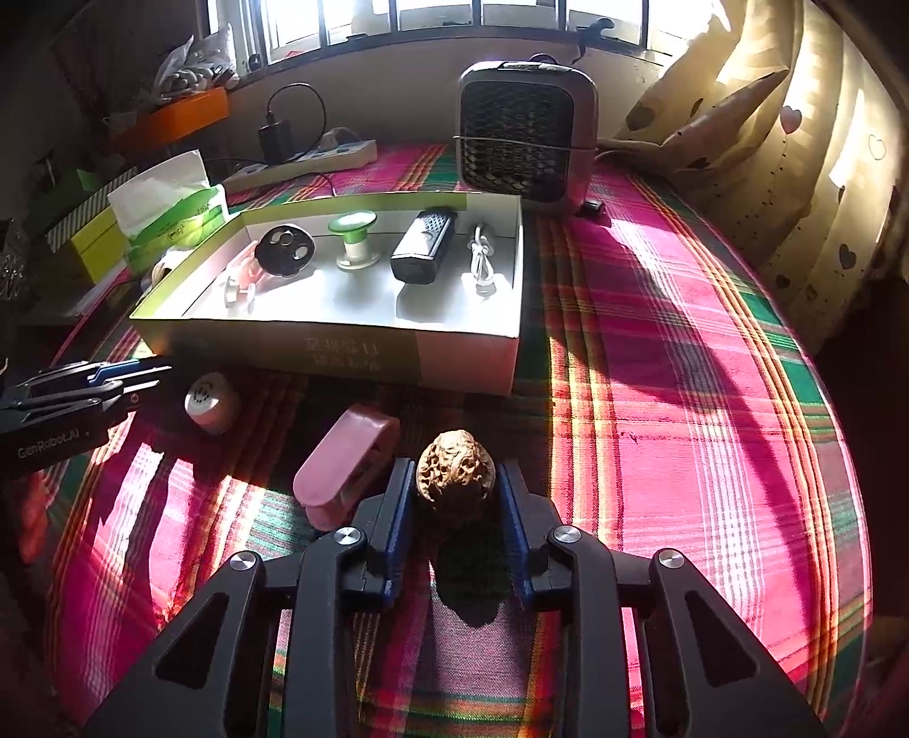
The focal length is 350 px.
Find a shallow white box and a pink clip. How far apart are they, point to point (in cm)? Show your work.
Shallow white box: at (461, 362), depth ≈ 13.8 cm
Pink clip: at (346, 465), depth ≈ 11.0 cm
Difference in the image plane ≈ 5.2 cm
Depth difference = 13.8 − 11.0 = 2.8 cm
Straight-line distance = √(difference in the image plane² + depth difference²) = √(5.2² + 2.8²) = 5.9 cm
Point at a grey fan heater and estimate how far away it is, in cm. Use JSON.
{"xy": [528, 142], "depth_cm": 21.6}
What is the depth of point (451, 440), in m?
0.112
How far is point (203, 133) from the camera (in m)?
0.425
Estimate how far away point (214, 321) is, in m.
0.141
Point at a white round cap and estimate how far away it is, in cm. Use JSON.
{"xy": [207, 398], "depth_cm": 13.5}
